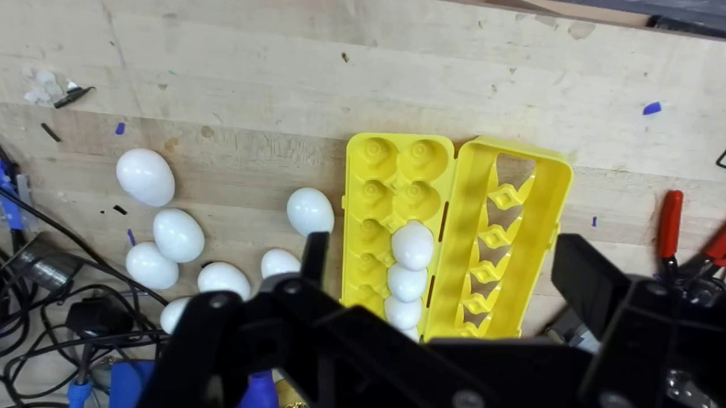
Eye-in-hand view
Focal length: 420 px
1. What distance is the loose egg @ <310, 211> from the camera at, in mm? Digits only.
416
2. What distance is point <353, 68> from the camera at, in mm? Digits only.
379
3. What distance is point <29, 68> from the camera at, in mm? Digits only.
370
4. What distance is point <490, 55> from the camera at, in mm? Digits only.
377
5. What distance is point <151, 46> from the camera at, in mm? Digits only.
364
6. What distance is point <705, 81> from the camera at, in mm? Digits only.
395
